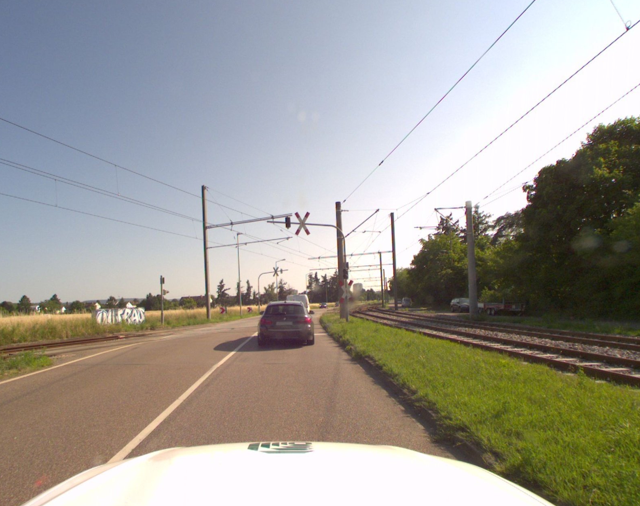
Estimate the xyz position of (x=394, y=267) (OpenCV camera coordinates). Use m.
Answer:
(9.22, 1.91, 51.98)

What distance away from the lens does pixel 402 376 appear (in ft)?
20.9

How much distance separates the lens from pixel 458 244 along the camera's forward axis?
58.3 meters

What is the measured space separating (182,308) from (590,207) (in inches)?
1109

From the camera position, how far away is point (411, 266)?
197ft

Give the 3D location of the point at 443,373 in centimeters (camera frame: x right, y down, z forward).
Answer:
(193, 191, 639)

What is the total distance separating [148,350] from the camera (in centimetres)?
1100

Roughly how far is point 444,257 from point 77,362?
51.4m

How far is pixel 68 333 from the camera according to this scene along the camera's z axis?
16959mm

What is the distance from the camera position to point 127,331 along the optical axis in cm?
2033

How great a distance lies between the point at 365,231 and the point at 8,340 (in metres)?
19.6

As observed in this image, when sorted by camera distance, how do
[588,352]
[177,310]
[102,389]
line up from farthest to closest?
[177,310], [588,352], [102,389]

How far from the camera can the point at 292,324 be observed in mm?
11751

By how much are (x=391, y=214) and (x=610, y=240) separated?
102ft

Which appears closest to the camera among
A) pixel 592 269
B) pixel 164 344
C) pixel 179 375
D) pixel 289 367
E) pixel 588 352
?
pixel 179 375

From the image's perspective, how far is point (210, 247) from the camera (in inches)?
1190

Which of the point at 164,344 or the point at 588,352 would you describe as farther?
the point at 164,344

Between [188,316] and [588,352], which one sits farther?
[188,316]

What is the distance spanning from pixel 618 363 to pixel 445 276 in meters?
46.1

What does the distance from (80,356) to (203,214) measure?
2165cm

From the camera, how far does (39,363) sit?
8485 mm

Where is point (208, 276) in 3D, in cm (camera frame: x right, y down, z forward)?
(-895, 184, 3004)
